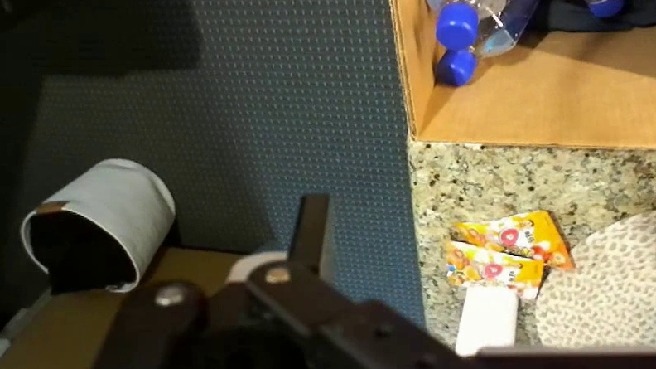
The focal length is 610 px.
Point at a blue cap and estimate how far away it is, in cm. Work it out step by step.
Pixel: (459, 19)
Edge pixels: (455, 49), (459, 1)
Span in the image = √((459 − 455)² + (49 − 1)²) = 48 px
Actual span ≈ 3.4 cm
Distance from the camera = focal length × actual span ÷ span in the image = 610 × 3.4 ÷ 48 = 43.2 cm
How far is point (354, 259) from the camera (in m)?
2.132
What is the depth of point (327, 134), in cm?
184.7
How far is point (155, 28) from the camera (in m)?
1.779
